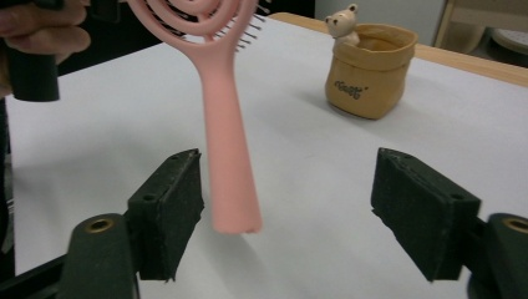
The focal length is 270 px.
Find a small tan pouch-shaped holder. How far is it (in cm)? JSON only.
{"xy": [370, 69], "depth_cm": 25.4}
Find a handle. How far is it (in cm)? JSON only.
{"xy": [229, 155], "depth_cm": 14.7}
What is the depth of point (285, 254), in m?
0.19
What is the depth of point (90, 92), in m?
0.42
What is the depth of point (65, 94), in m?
0.43
